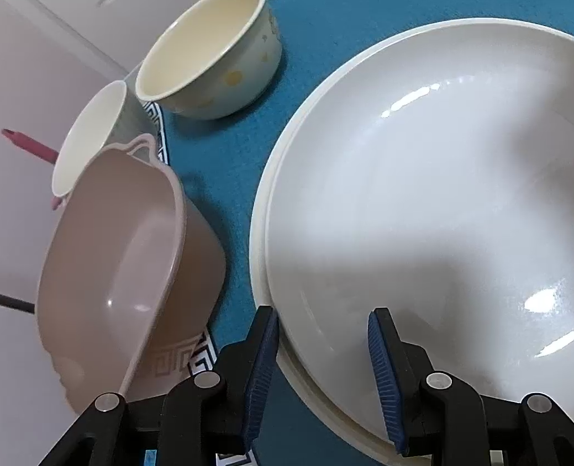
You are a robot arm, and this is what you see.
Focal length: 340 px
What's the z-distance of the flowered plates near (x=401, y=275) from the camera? Can't see any flowered plates.
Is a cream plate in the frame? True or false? True.
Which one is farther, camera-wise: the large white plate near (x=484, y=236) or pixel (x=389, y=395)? The large white plate near (x=484, y=236).
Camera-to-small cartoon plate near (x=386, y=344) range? Not in frame.
